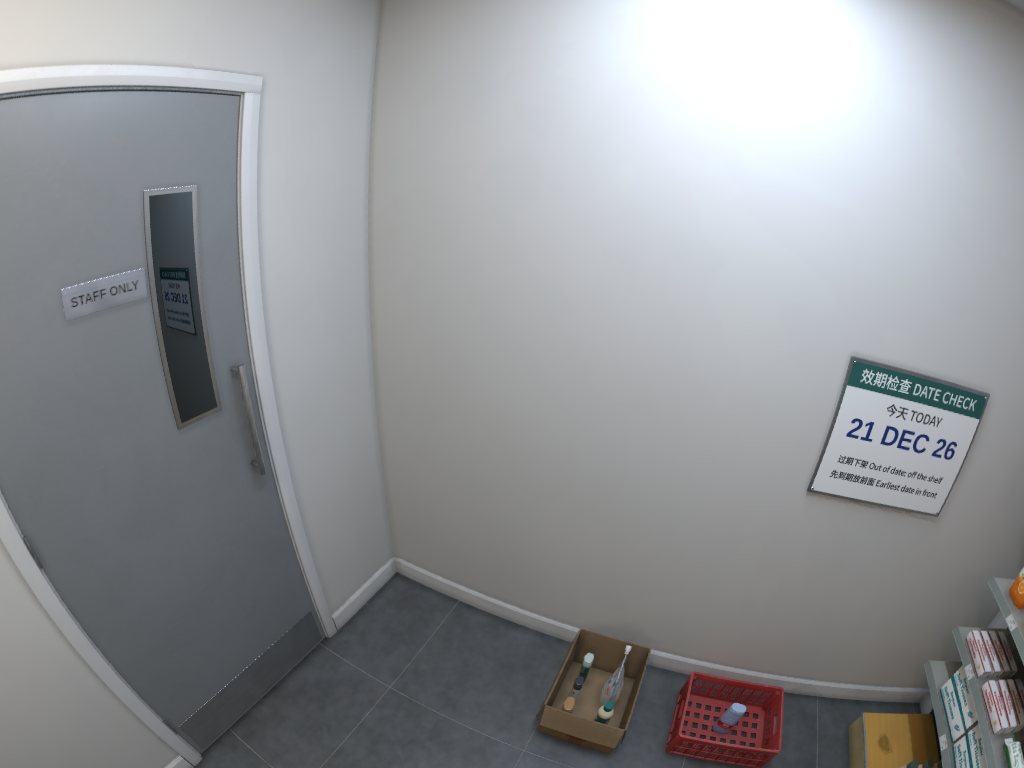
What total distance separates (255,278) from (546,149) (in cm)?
87.0

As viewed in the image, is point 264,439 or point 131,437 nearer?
point 131,437

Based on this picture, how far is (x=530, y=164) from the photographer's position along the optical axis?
1.126 m

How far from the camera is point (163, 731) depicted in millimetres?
774

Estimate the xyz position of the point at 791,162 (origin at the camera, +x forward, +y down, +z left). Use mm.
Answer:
(839, -544, -686)

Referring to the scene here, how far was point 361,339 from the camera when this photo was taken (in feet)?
5.014

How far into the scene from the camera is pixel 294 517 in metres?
1.335

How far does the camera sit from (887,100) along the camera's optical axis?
653 millimetres

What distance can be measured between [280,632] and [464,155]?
177.5 centimetres

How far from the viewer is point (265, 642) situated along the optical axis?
4.094ft

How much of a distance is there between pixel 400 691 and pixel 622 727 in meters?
0.840

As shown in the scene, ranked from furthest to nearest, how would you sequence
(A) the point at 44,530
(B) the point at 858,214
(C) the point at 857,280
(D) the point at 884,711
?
(D) the point at 884,711 > (C) the point at 857,280 > (B) the point at 858,214 > (A) the point at 44,530

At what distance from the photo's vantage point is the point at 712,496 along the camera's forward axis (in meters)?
1.216

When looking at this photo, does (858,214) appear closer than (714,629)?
Yes

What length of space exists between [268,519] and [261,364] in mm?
517

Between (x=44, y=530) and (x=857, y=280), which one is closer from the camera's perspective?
(x=44, y=530)

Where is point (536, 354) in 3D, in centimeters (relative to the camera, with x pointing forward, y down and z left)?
(131.5, -8.8, -7.3)

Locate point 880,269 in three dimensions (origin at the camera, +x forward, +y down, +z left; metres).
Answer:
(0.817, -0.289, -0.930)

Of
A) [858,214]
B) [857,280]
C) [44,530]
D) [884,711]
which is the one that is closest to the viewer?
[44,530]

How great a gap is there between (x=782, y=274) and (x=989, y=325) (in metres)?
0.681

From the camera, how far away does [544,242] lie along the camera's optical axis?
3.901 feet

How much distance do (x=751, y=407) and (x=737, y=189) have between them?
578 millimetres

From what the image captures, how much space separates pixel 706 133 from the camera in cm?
90.7
